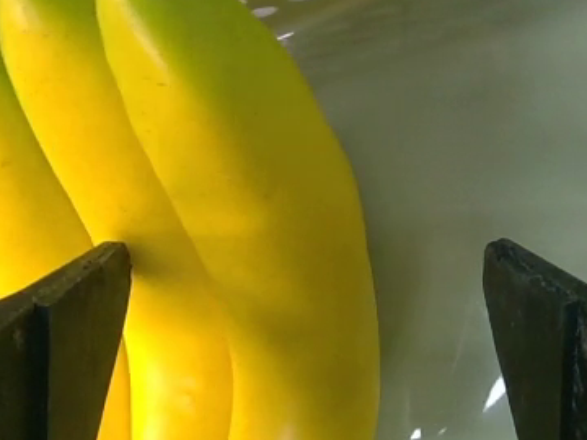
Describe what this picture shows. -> A close-up view of yellow bananas with greenish upper ends on a shiny greyish surface, with two dark gripper fingers at the left and right edges.
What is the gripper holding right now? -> The gripper's jaws are open and don't appear to be gripping anything.
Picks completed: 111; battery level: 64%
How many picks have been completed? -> 111 picks have been completed.
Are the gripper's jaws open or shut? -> Wide open.
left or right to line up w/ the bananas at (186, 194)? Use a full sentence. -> Relative to the gripper, the bananas at (186, 194) is on the left.
